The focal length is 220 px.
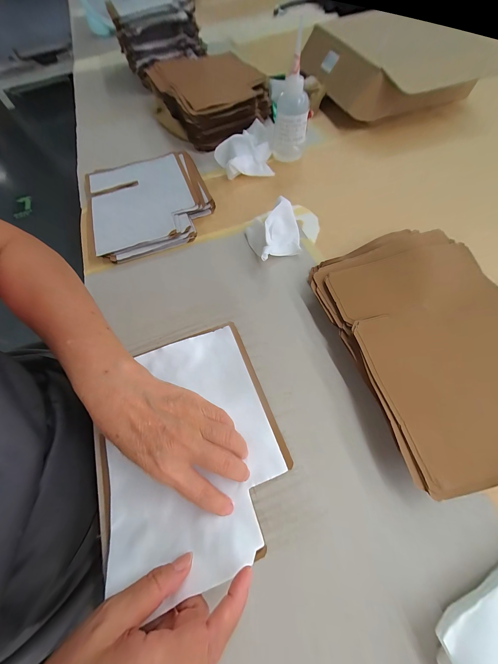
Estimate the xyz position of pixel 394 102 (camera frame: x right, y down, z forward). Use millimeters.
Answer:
(316, -499, 488)

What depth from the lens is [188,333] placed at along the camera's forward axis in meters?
0.312

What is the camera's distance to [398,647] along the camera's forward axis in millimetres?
182

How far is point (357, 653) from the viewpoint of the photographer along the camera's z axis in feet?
0.593

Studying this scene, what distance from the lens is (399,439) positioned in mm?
224

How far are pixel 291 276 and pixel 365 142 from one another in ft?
1.285

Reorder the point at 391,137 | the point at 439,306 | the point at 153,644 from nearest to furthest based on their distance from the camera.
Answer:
the point at 153,644
the point at 439,306
the point at 391,137

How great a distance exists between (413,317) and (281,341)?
0.159 m

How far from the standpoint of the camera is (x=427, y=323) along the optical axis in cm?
26.2

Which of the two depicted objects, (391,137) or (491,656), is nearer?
(491,656)

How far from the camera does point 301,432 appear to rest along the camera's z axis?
25.6cm

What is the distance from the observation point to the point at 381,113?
50.1 cm

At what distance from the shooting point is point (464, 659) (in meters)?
0.165

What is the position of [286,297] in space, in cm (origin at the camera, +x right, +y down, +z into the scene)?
(5.4, -5.0, 32.6)

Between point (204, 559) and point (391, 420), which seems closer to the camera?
point (204, 559)

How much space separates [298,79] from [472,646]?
2.235ft

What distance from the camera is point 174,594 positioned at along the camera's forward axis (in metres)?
0.181

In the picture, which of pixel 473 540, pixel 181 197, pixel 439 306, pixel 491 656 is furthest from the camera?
pixel 181 197

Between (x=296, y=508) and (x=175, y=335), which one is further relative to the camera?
(x=175, y=335)

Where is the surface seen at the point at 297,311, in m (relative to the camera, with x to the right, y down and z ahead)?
(0.068, -0.029, 0.315)

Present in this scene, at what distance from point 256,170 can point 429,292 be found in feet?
1.266

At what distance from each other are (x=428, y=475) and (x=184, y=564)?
0.758 ft

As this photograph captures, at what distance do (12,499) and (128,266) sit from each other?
12.04 inches
